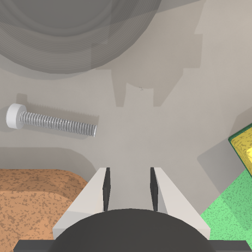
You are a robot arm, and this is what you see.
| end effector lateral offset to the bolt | Left by 0.097 meters. |
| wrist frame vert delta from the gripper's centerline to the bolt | Up by 0.025 meters. |
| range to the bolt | 0.214 meters. |
